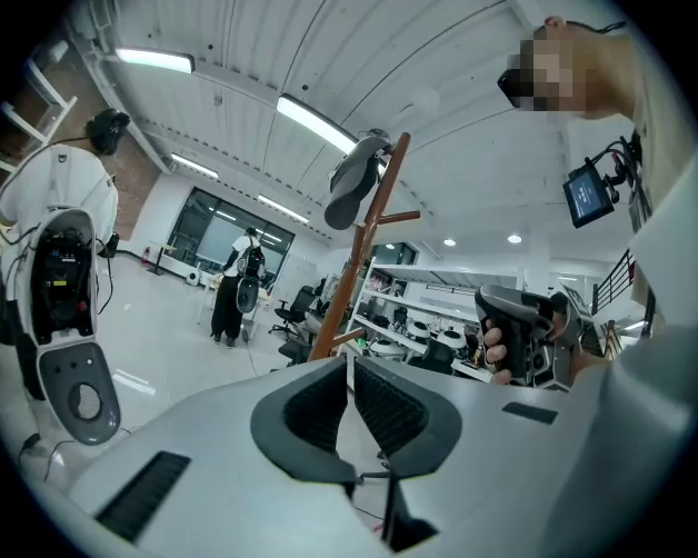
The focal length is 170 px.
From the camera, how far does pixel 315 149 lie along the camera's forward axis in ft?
6.094

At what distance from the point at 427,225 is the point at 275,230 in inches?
170.90

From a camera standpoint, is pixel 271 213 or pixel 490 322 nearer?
pixel 490 322

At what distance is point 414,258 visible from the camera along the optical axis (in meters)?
7.530

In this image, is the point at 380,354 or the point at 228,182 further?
the point at 228,182

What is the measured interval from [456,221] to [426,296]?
5.960 m

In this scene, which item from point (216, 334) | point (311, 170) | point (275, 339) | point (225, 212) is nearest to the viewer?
point (216, 334)

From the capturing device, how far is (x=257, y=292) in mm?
2010

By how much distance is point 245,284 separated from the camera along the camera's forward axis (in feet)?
6.123

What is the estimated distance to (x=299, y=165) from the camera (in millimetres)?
2263

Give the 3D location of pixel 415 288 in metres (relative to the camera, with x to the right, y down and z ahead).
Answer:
(3.223, 0.466, 7.872)

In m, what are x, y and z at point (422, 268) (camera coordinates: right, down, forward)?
(0.876, -0.125, 1.895)

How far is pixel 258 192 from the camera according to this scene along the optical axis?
3.656 metres

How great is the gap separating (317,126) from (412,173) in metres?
1.216

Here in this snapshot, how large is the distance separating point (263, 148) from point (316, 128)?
4.856ft

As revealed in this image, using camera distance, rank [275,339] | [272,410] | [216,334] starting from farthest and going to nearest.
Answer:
[275,339] > [216,334] > [272,410]

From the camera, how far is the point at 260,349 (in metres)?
2.253

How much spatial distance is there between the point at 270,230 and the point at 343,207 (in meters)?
5.226

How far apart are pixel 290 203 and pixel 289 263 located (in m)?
1.727

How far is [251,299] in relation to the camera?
194.5cm

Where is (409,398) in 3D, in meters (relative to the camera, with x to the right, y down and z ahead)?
(0.029, 0.058, 0.069)

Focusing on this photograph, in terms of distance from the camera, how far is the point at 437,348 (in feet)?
3.662

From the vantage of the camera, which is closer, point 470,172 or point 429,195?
point 470,172
